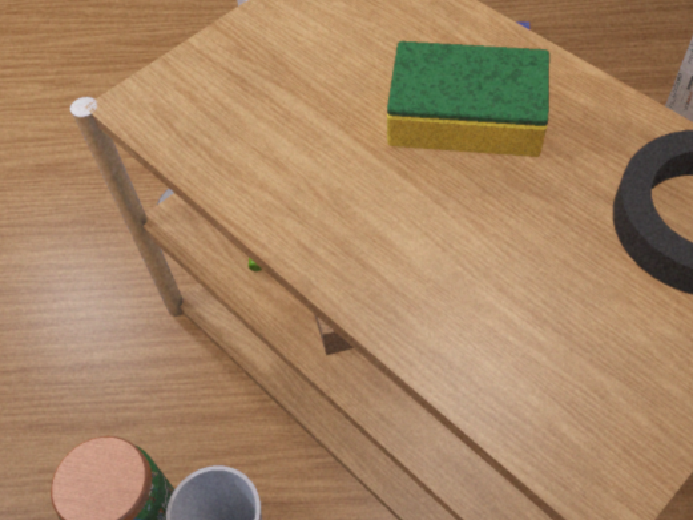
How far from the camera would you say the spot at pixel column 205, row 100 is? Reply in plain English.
57.4 cm.
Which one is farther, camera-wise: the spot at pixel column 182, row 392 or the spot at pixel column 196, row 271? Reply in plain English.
The spot at pixel column 182, row 392, by depth.
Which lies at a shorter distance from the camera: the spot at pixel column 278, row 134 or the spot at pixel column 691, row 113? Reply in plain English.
The spot at pixel column 278, row 134 is the nearer one.
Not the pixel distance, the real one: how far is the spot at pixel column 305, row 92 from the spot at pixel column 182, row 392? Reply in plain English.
The distance is about 33.5 cm.
